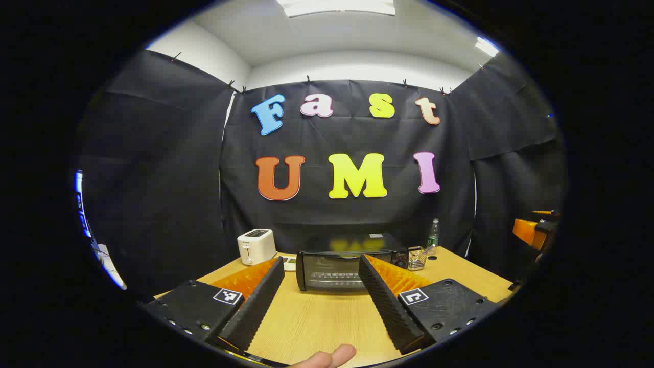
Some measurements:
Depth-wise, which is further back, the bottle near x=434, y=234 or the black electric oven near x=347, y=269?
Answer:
Of the bottle near x=434, y=234 and the black electric oven near x=347, y=269, the more distant from the viewpoint is the bottle.
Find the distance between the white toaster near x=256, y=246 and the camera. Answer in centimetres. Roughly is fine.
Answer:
The white toaster near x=256, y=246 is at a depth of 59 centimeters.
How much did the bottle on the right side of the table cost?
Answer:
The photo doesn't show what the bottle cost, so I can't tell.
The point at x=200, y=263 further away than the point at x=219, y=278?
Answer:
yes
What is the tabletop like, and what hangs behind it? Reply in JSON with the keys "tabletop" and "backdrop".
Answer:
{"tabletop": "light brown wood-look surface", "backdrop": "black cloth"}
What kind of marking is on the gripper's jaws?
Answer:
Each jaw has a square black-and-white marker that looks like a printed tag.
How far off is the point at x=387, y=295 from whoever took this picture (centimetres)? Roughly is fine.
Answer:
The scene depth at the point at x=387, y=295 is 7 centimeters.
